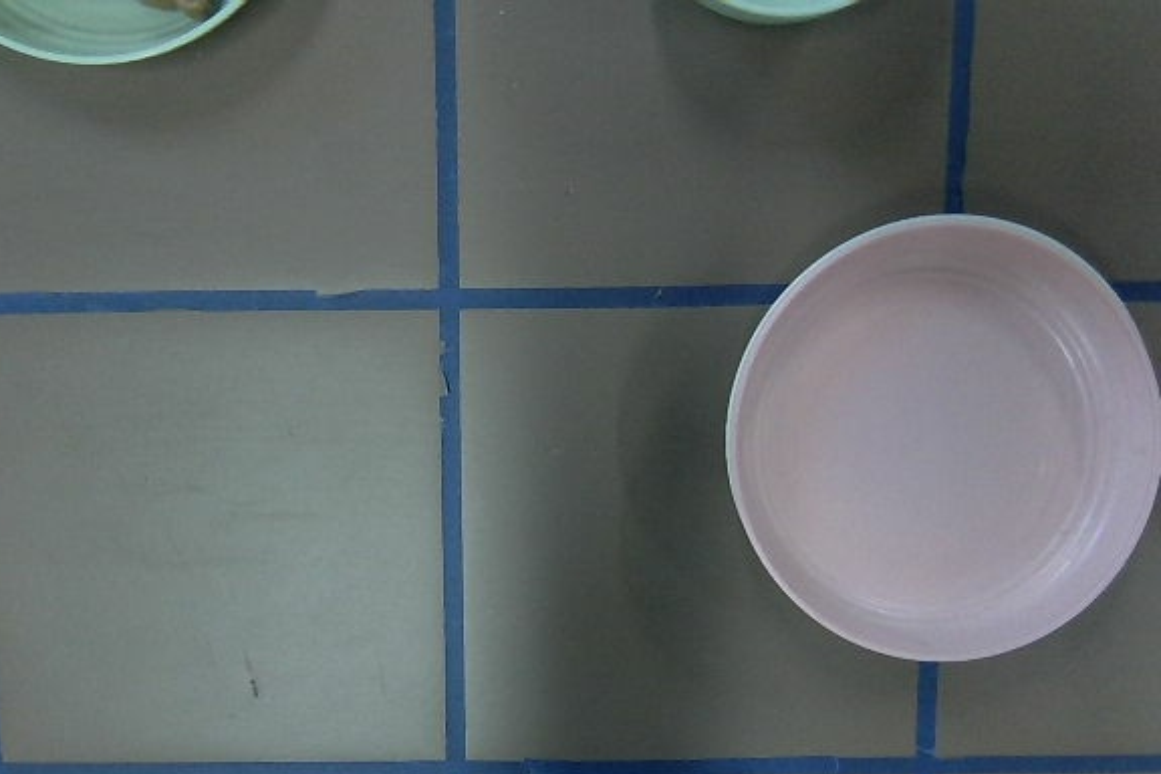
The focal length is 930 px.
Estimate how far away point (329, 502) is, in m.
0.472
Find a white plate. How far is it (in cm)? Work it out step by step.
Location: (944, 424)
Opposite edges: (944, 216), (944, 660)
Span in pixels = 660 − 216 = 444 px
Actual span ≈ 20.7 cm
Depth = focal length × actual span ÷ span in pixels = 930 × 20.7 ÷ 444 = 43.4 cm
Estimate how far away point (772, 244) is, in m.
0.451
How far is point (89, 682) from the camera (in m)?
0.485
